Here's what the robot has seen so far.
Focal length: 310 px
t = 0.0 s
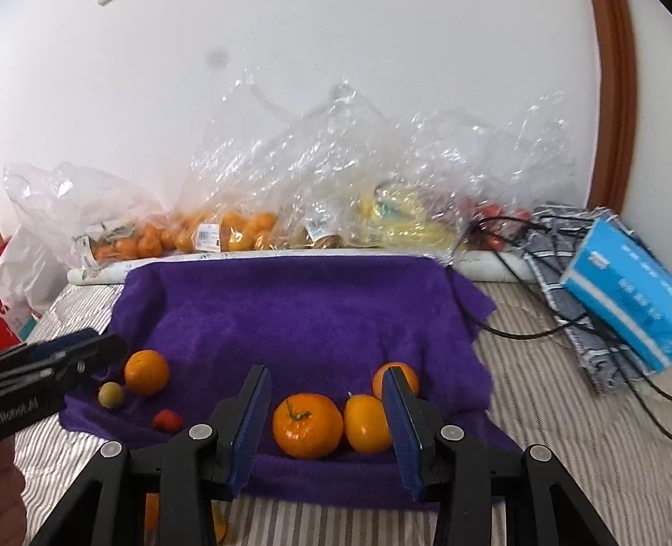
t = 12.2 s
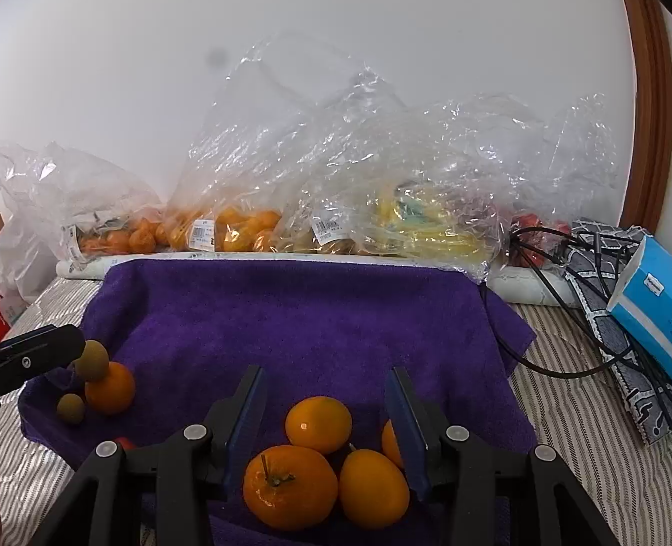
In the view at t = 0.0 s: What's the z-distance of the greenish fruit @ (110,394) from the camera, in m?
Approximately 0.197 meters.

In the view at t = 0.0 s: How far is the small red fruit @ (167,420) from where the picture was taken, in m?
Close to 0.178 meters.

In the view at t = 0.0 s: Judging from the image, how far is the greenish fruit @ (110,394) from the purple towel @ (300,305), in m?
approx 0.201 meters

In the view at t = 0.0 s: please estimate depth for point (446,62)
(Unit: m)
0.336 meters from the camera.

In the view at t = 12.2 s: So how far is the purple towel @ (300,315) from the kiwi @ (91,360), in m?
That's roughly 0.164 meters.

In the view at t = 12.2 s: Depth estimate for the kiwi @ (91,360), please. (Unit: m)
Roughly 0.146 meters from the viewpoint.

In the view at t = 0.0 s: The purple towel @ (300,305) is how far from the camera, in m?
0.299 meters, roughly.

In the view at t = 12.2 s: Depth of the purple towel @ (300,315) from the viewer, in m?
Looks like 0.247 meters.

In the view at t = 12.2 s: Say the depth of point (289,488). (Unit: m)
Around 0.101 meters.

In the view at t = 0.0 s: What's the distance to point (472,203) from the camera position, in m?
Its depth is about 0.310 meters.

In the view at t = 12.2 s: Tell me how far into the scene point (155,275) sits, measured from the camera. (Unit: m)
Maybe 0.278 meters.

